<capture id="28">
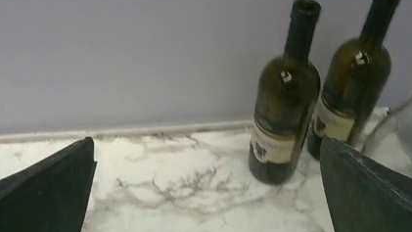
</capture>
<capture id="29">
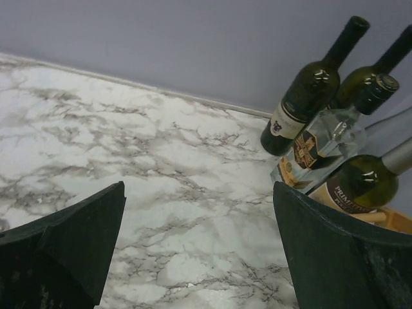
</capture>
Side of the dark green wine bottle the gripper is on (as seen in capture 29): left
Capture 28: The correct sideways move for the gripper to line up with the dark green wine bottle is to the right.
